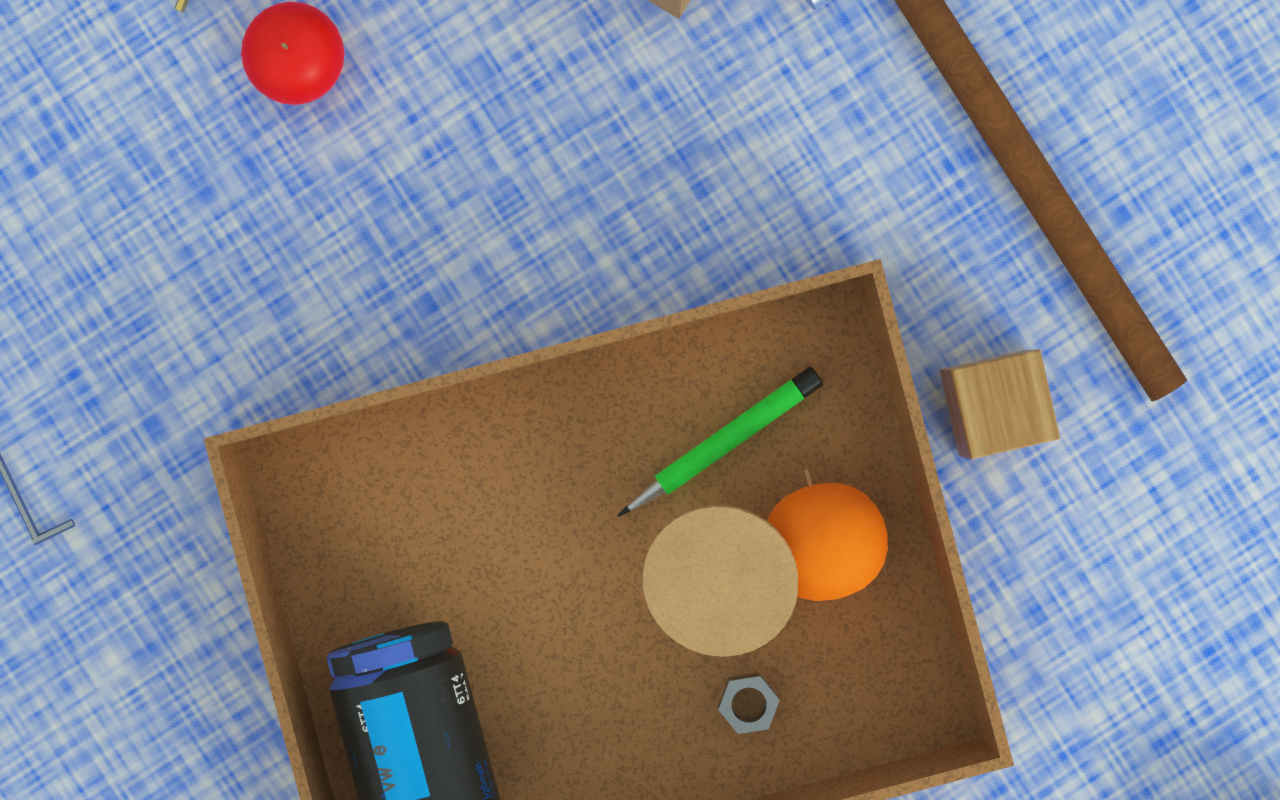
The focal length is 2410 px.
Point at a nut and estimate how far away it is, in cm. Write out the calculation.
Location: (759, 719)
Edges: (718, 708), (778, 698)
Size in pixels = sqrt((778 - 718)^2 + (708 - 698)^2) = 61 px
Real size ≈ 3.6 cm
Depth = focal length * real size / size in pixels = 2410 * 3.6 / 61 = 142.2 cm
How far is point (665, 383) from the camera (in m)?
1.45
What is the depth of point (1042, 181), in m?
1.42
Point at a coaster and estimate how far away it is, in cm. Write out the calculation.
Location: (720, 580)
Edges: (643, 580), (798, 580)
Size in pixels = 798 - 643 = 155 px
Real size ≈ 9.0 cm
Depth = focal length * real size / size in pixels = 2410 * 9.0 / 155 = 139.9 cm
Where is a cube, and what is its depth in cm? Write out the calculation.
Location: (1000, 404)
Edges: (950, 415), (1049, 393)
Size in pixels = sqrt((1049 - 950)^2 + (415 - 393)^2) = 101 px
Real size ≈ 5.8 cm
Depth = focal length * real size / size in pixels = 2410 * 5.8 / 101 = 138.4 cm
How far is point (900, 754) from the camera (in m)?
1.45
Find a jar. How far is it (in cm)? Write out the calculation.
Location: (410, 717)
Edges: (343, 742), (475, 707)
Size in pixels = sqrt((475 - 343)^2 + (742 - 707)^2) = 137 px
Real size ≈ 7.9 cm
Depth = focal length * real size / size in pixels = 2410 * 7.9 / 137 = 139.0 cm
